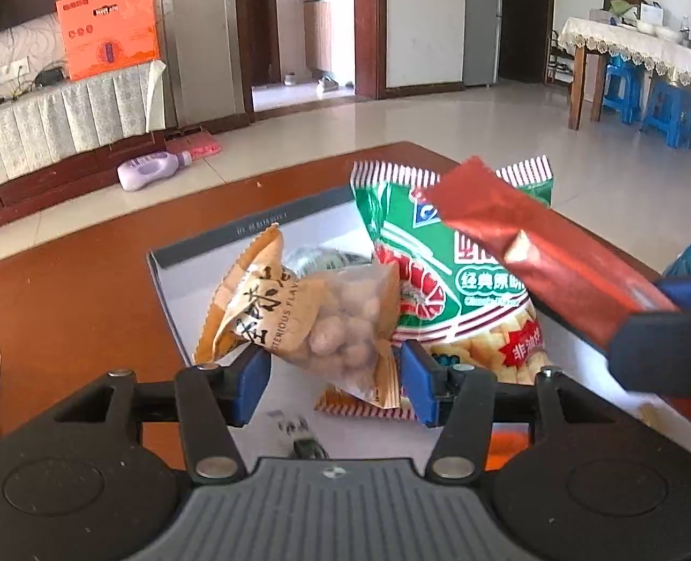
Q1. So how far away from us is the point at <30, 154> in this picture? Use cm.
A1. about 119.5 centimeters

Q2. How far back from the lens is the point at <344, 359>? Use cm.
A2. about 13.6 centimeters

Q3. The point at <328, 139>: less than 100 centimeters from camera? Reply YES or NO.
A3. NO

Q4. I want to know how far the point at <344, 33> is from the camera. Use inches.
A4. about 105.9 inches

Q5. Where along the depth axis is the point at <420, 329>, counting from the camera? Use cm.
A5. about 15.7 centimeters

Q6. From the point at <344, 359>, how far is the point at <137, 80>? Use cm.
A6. about 164.7 centimeters

